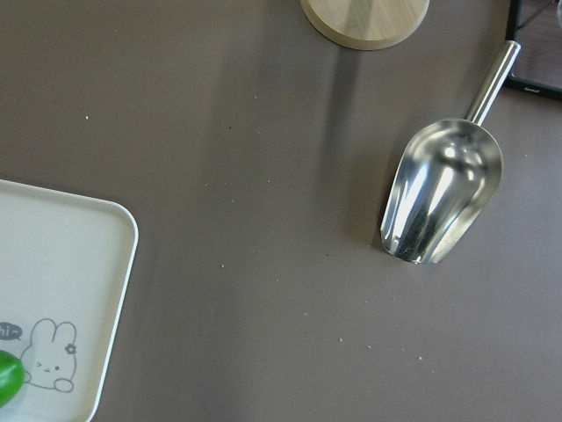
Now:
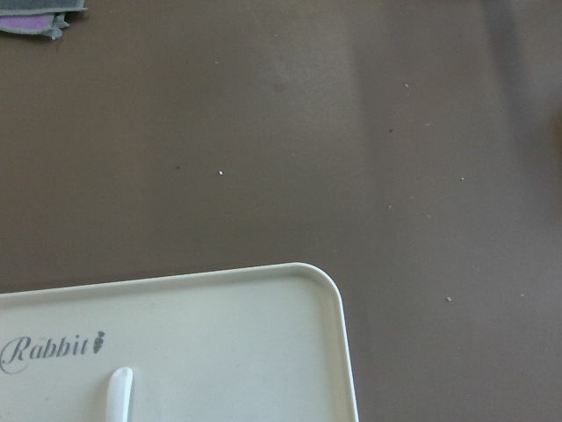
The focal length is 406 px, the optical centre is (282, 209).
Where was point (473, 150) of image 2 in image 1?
[285, 162]
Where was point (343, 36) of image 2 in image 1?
[223, 42]
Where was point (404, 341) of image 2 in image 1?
[177, 286]
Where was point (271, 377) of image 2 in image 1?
[67, 282]
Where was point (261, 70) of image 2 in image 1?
[148, 48]
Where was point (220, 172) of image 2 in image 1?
[87, 117]
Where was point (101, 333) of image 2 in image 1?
out of view
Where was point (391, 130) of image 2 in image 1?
[230, 127]
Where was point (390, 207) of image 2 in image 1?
[206, 184]
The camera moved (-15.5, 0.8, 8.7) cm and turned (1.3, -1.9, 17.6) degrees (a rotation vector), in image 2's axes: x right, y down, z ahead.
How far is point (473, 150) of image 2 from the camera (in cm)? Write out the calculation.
In image 1: (285, 162)
Lens distortion: small
Corrected for the turn = (285, 162) rotated by (-1.3, 1.9, -17.6) degrees = (285, 170)
Shift in x = 285 − 473 = -188 px
Pixels from centre = 285 − 282 = 3 px
Depth = (focal length × move right − pixels from centre × move ahead) ÷ shift = (406 × (-15.5) − 3 × 8.7) ÷ (-188) = (-6293 − 26.1) ÷ (-188) = -6319.1 ÷ (-188) = 33.6 cm
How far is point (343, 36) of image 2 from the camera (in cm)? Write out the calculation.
In image 1: (223, 42)
Lens distortion: small
Corrected for the turn = (223, 42) rotated by (-1.3, 1.9, -17.6) degrees = (191, 77)
Shift in x = 191 − 343 = -152 px
Pixels from centre = 191 − 282 = -91 px
Depth = (focal length × move right − pixels from centre × move ahead) ÷ shift = (406 × (-15.5) − (-91) × 8.7) ÷ (-152) = (-6293 − (-791.7)) ÷ (-152) = -5501.3 ÷ (-152) = 36.2 cm
